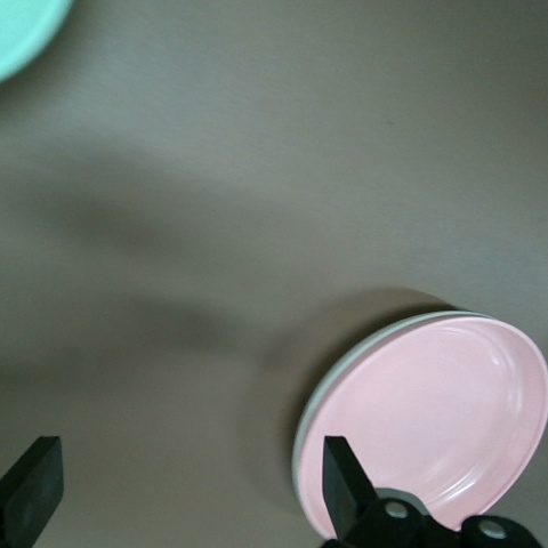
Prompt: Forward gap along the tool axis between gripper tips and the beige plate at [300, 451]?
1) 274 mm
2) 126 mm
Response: 2

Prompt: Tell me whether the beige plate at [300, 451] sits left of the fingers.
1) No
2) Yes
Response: 1

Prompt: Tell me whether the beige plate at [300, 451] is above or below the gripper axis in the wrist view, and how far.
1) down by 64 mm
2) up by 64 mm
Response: 1

